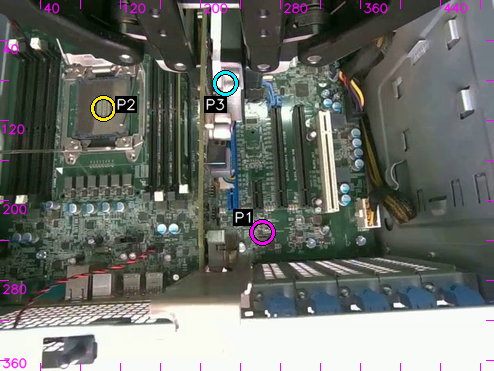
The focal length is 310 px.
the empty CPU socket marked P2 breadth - 4.6 cm
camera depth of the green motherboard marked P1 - 25.8 cm
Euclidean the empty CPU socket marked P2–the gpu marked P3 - 20.0 cm
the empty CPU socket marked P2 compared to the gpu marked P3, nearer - the gpu
